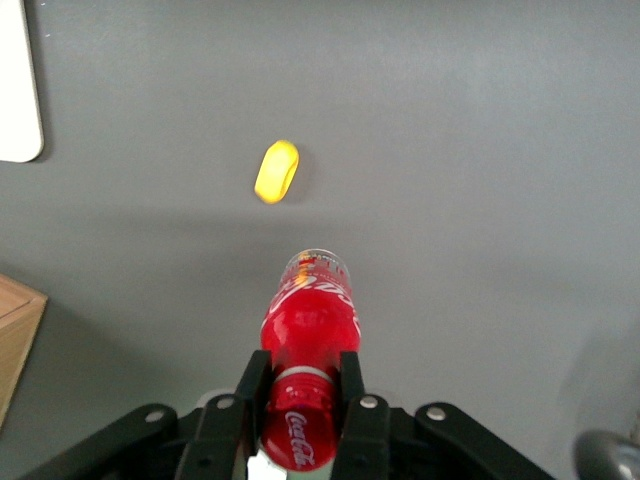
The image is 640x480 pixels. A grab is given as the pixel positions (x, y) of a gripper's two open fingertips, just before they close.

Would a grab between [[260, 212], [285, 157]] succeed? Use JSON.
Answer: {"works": false, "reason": "finger_hits_object"}

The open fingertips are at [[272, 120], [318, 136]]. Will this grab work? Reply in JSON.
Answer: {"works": false, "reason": "misses"}

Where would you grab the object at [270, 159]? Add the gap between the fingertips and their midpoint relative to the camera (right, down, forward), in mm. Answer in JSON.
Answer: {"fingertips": [[257, 161], [300, 179]], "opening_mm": 62, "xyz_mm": [-61, -94, 518]}

